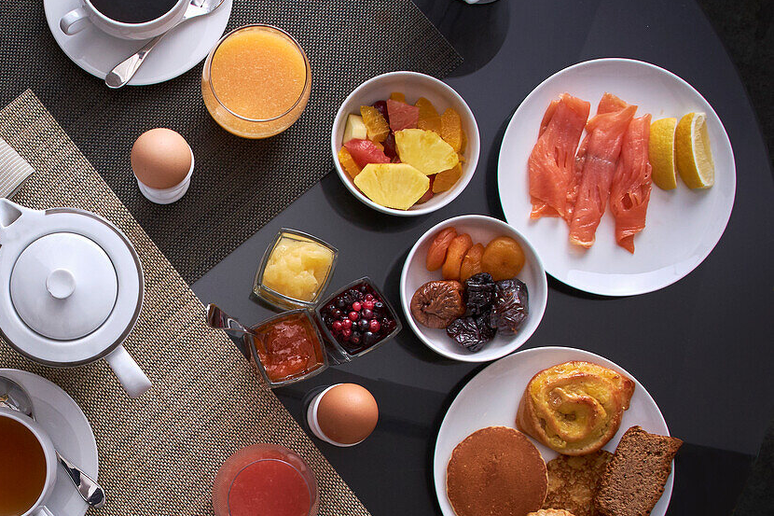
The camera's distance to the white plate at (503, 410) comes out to 0.930 meters.
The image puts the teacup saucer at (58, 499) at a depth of 0.885 meters.
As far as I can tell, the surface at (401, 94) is 0.931 meters from the camera.
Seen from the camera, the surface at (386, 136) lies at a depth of 0.929 meters.
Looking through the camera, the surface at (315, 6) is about 0.946 meters away.
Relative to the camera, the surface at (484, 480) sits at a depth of 0.915 meters.
